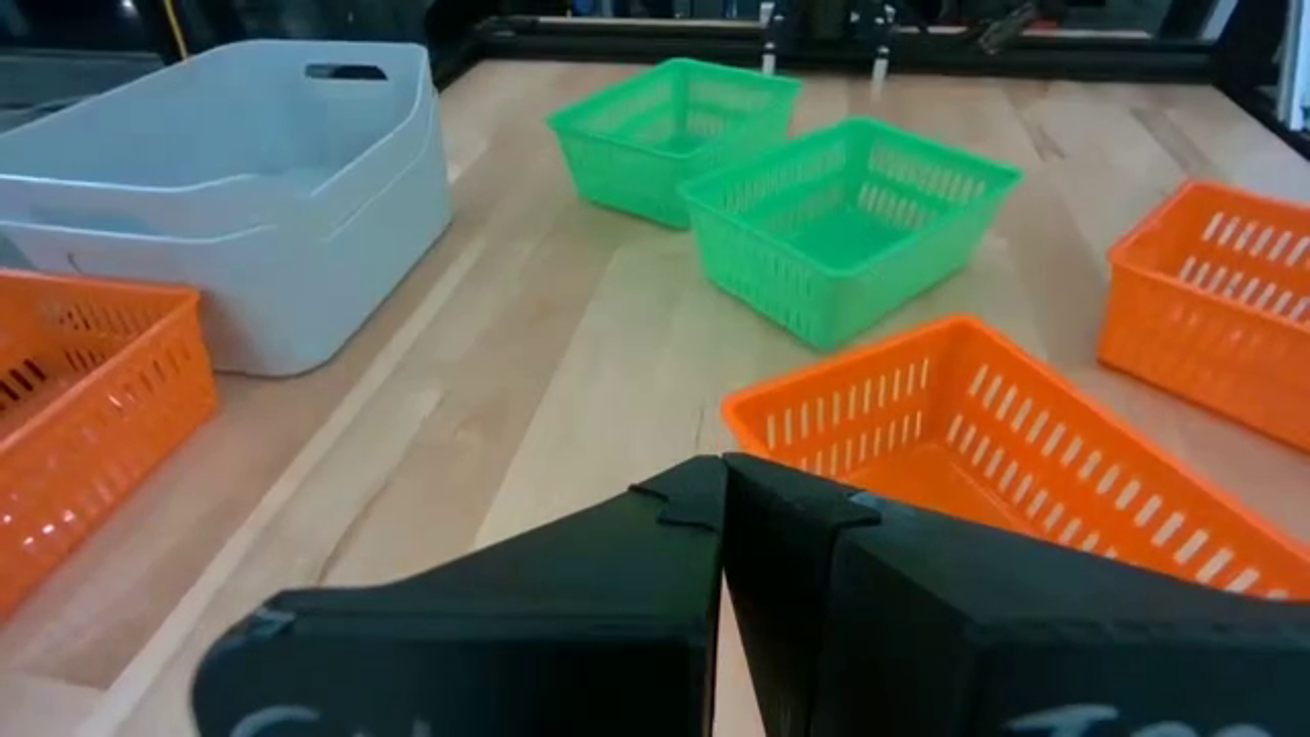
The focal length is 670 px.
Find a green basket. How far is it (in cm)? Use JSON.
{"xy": [692, 115], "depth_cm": 52.4}
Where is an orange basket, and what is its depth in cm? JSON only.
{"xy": [107, 379], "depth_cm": 25.9}
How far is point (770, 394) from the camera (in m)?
0.245
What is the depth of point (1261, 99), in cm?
55.6
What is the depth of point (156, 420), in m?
0.286
